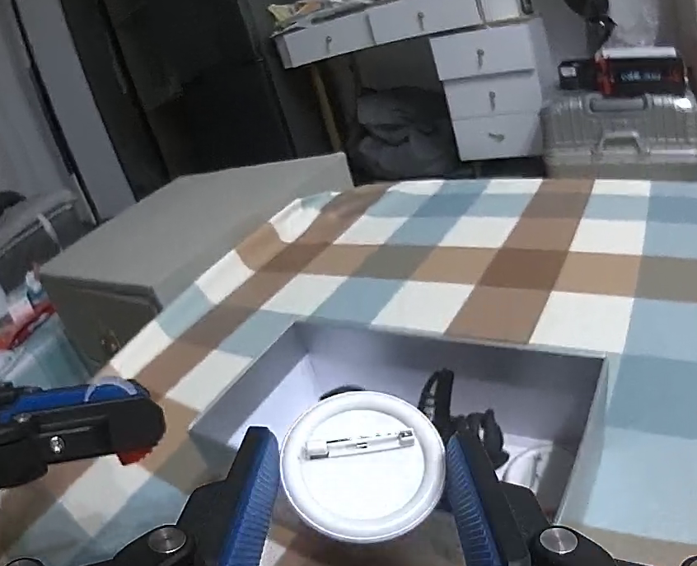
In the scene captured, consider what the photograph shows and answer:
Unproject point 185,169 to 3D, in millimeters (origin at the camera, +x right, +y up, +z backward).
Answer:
(-848, 598, -2517)

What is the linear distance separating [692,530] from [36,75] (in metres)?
3.52

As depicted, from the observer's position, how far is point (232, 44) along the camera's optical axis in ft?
6.21

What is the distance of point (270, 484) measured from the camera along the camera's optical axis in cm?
10.8

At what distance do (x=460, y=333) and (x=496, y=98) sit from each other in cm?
146.4

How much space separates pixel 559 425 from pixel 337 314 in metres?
0.23

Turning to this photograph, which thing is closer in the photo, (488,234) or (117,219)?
(488,234)

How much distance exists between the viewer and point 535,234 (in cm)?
44.2

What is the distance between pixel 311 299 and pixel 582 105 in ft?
3.75

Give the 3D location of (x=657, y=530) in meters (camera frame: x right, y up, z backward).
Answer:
(0.138, -0.109, -0.176)

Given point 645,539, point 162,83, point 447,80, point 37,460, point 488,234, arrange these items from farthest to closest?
point 162,83 → point 447,80 → point 488,234 → point 645,539 → point 37,460

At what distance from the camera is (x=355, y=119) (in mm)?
2057

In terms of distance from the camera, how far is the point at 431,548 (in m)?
0.17

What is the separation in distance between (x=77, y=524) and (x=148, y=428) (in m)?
0.21

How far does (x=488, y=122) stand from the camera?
65.08 inches

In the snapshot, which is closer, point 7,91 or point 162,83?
point 162,83

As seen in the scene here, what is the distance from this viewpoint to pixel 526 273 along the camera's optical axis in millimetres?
391

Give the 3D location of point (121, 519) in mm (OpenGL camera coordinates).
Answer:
(-148, -150, -279)

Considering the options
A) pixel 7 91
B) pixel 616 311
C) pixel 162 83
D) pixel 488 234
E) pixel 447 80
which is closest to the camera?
pixel 616 311

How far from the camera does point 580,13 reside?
150.2 centimetres

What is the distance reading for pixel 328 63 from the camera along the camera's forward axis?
208.7cm

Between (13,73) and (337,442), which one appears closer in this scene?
(337,442)

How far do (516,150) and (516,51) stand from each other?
0.35m
